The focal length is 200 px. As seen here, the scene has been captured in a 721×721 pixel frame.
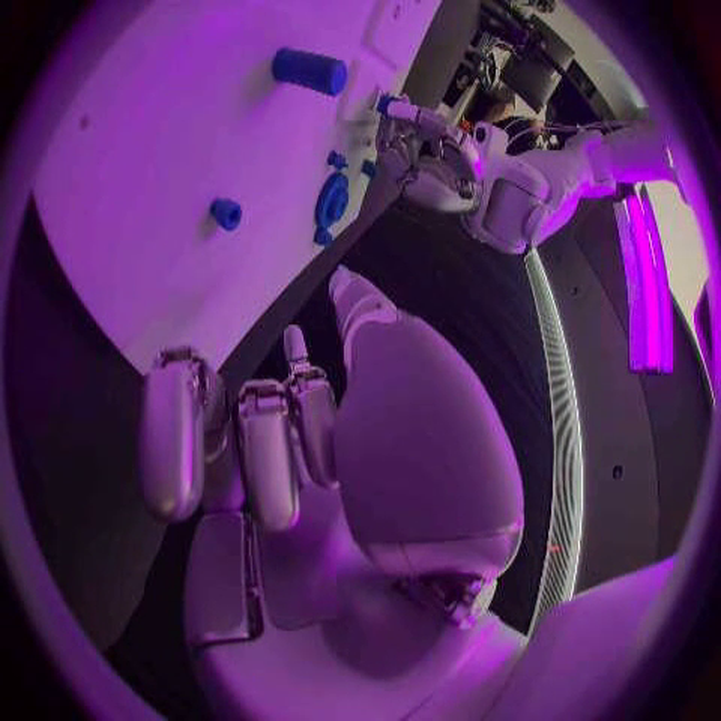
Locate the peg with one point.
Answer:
(308, 71)

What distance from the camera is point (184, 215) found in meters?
0.071

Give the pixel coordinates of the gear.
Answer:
(331, 200)

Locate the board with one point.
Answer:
(181,135)
